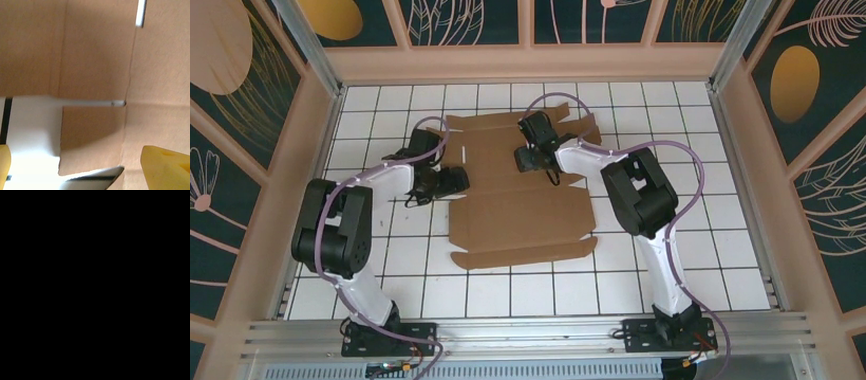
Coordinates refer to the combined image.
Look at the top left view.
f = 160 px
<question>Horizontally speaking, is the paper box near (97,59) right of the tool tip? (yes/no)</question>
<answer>yes</answer>
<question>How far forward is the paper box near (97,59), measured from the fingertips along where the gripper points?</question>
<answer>about 3.2 cm</answer>
